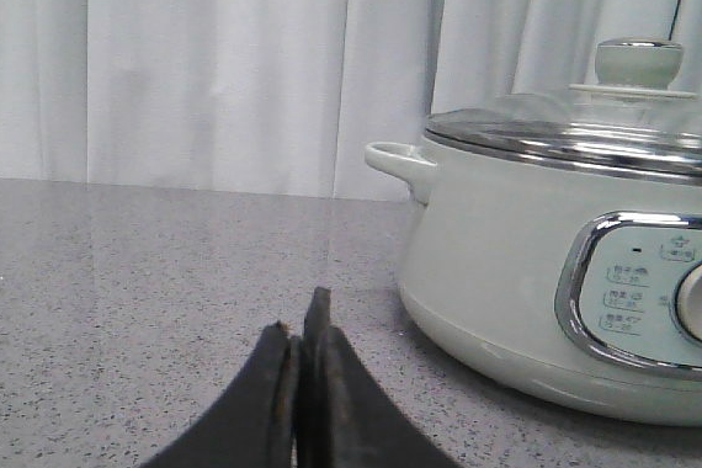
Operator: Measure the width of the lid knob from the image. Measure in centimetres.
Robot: 2.6
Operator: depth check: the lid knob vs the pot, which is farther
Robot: lid knob
